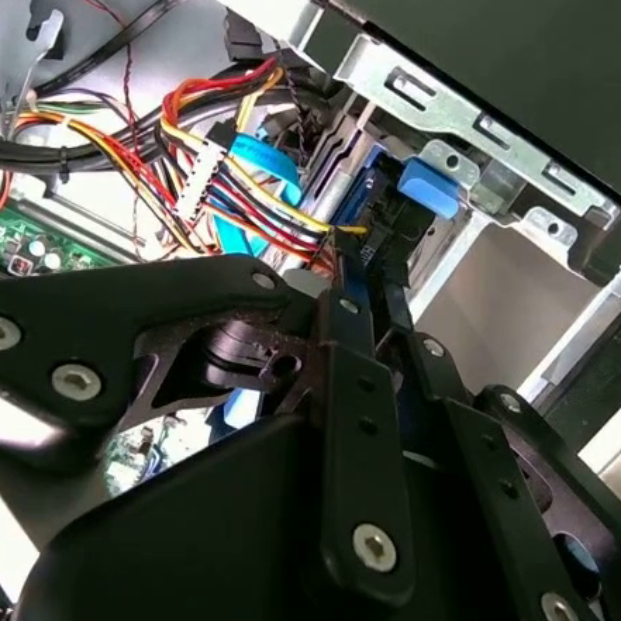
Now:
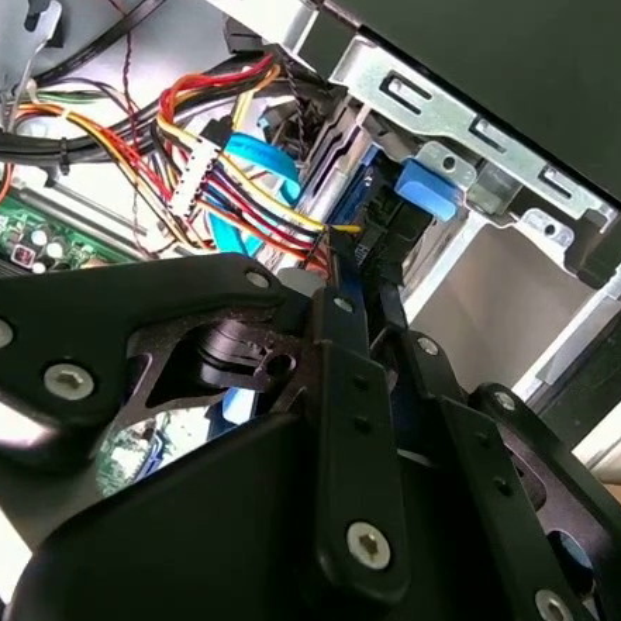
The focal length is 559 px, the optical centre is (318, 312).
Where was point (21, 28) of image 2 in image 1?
[23, 38]
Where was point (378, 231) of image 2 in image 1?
[383, 232]
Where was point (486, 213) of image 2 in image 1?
[489, 212]
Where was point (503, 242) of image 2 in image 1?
[504, 244]
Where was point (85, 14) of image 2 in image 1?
[85, 26]
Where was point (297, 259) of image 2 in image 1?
[302, 261]
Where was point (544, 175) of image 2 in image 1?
[548, 171]
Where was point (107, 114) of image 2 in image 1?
[108, 124]
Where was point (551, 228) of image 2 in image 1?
[554, 227]
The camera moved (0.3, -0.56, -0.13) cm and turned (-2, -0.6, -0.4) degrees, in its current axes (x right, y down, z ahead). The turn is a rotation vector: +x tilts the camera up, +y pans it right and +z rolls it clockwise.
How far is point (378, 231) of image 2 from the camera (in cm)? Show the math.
Match in image 1: (383, 232)
Lens distortion: small
With the camera's turn undone = (383, 232) rotated by (2, 0.6, 0.4) degrees = (390, 212)
Disparity in y = 212 − 231 = -19 px
Pixels from centre = 212 − 312 = -100 px
Depth = (focal length × move down − pixels from centre × move ahead) ÷ disparity = (559 × (-0.56) − (-100) × (-0.13)) ÷ (-19) = (-313.04 − 13) ÷ (-19) = -326.04 ÷ (-19) = 17.2 cm
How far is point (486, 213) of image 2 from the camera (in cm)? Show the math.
Match in image 1: (489, 212)
Lens distortion: small
With the camera's turn undone = (489, 212) rotated by (2, 0.6, 0.4) degrees = (497, 193)
Disparity in y = 193 − 213 = -20 px
Pixels from centre = 193 − 312 = -119 px
Depth = (focal length × move down − pixels from centre × move ahead) ÷ disparity = (559 × (-0.56) − (-119) × (-0.13)) ÷ (-20) = (-313.04 − 15.47) ÷ (-20) = -328.51 ÷ (-20) = 16.4 cm
